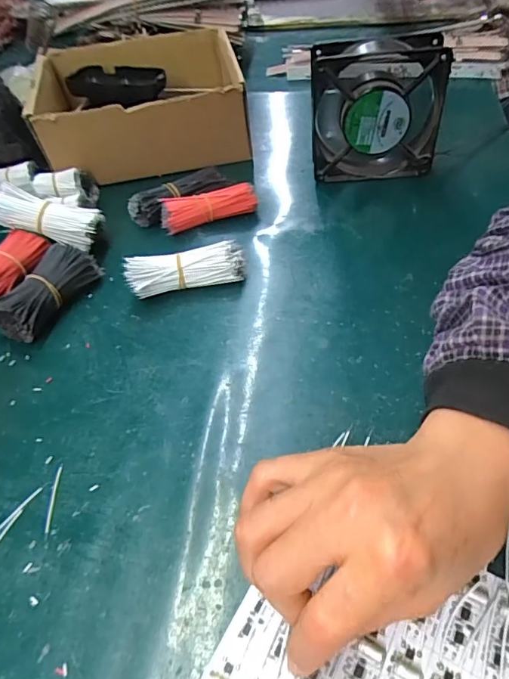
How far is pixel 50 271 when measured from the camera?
406 millimetres

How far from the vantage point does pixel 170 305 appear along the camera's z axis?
1.314 ft

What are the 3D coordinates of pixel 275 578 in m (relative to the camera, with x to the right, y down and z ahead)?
(0.008, 0.096, 0.189)

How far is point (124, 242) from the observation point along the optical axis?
47.1 centimetres

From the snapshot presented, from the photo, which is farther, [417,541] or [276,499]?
[276,499]

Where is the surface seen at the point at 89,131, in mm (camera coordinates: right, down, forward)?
(-168, -213, 489)

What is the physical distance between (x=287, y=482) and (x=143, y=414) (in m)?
0.139

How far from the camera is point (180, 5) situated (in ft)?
2.451

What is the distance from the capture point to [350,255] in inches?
16.41

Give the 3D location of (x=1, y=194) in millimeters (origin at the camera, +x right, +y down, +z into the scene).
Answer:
(-227, -130, 431)

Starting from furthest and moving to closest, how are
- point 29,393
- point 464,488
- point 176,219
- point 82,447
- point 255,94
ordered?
1. point 255,94
2. point 176,219
3. point 29,393
4. point 82,447
5. point 464,488

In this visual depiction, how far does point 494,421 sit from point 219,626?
0.170 meters

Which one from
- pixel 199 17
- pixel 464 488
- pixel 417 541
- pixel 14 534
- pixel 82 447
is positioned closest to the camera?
pixel 417 541

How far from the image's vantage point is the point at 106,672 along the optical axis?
0.228m

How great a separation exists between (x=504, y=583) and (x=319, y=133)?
1.324ft

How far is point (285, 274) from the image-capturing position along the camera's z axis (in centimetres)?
40.8

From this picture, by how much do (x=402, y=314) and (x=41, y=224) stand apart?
1.081 feet

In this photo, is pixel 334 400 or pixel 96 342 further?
pixel 96 342

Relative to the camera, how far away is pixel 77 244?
44.6cm

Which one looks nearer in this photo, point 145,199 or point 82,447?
point 82,447

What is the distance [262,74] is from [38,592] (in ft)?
2.302

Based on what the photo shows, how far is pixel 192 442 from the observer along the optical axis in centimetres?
30.8

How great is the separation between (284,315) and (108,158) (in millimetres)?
291
